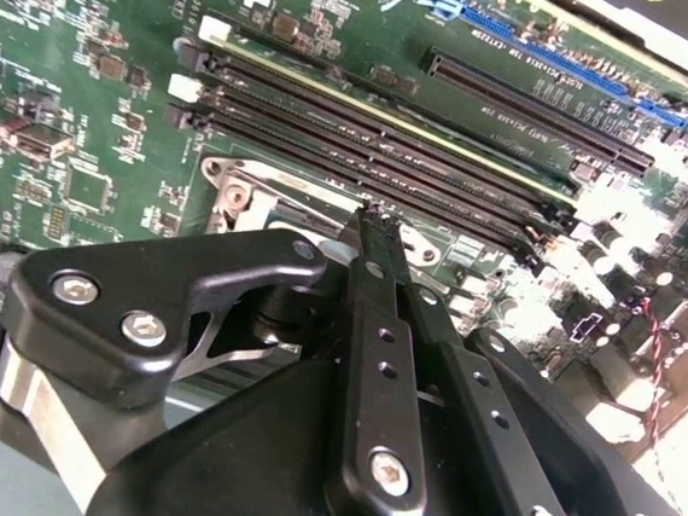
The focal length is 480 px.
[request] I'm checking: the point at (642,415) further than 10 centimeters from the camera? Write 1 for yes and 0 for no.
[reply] 1
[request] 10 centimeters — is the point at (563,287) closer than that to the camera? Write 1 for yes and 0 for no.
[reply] 0
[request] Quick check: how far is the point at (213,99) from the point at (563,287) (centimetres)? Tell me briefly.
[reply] approx 16.2 centimeters
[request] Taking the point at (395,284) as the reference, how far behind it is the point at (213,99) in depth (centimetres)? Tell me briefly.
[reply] Around 4.1 centimeters, I think.
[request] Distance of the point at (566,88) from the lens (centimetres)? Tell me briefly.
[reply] 17.1 centimeters or so.
